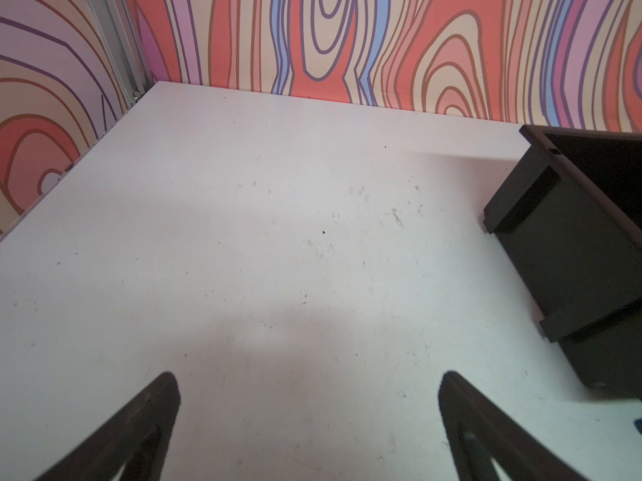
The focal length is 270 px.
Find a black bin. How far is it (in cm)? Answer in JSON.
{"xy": [588, 213], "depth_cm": 16.3}
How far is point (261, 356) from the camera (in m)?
0.17
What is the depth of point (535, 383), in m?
0.17
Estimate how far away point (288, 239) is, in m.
0.22
